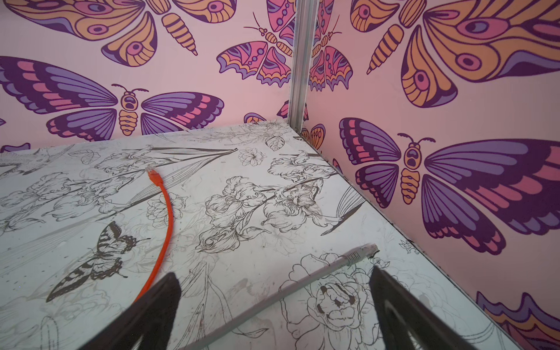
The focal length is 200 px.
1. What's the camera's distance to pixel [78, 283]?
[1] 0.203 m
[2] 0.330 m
1
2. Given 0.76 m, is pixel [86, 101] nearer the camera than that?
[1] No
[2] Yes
2
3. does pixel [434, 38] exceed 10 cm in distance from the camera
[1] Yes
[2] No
1
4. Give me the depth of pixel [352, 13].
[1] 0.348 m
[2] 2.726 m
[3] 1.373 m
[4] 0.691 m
1
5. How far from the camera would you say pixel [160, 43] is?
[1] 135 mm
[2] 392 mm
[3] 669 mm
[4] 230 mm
2
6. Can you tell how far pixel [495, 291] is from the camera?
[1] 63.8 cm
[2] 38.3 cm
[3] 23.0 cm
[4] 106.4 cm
3
